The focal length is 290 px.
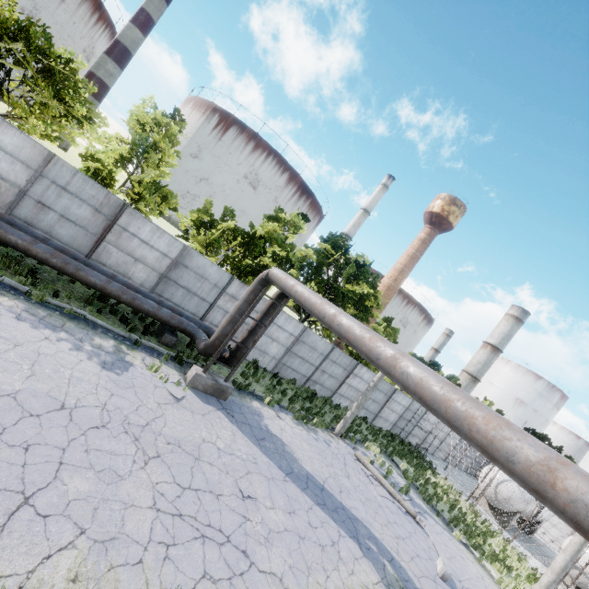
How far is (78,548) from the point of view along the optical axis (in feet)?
14.6

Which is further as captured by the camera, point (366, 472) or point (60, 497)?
point (366, 472)

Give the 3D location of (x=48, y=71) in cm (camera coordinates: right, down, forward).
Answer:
(-1072, -972, 1282)

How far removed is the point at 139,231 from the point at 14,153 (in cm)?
471

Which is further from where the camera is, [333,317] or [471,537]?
[471,537]

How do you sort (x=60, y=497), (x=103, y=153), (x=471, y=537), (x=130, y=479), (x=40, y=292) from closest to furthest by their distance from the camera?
(x=60, y=497), (x=130, y=479), (x=40, y=292), (x=103, y=153), (x=471, y=537)

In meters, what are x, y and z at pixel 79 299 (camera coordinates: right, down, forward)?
(-8.01, 0.19, 10.98)

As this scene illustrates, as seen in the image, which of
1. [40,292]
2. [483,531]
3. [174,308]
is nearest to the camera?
[40,292]

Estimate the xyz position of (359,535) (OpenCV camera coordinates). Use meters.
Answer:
(2.11, 7.83, 9.58)

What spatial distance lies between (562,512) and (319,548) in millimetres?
6865

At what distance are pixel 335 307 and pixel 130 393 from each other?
20.3ft

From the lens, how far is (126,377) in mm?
8758

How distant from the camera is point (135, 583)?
4.53m

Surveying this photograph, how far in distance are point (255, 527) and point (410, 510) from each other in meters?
10.0

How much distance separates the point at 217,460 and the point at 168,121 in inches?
571

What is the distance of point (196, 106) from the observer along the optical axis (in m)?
76.2

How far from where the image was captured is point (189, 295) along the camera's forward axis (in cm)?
1508

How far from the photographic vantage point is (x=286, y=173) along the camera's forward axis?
76.9 meters

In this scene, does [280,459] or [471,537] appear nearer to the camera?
[280,459]

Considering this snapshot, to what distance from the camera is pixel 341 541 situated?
28.5 ft

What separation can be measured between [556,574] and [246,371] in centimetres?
1547

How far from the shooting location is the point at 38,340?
7711mm

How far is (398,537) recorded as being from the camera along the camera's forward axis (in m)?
11.1
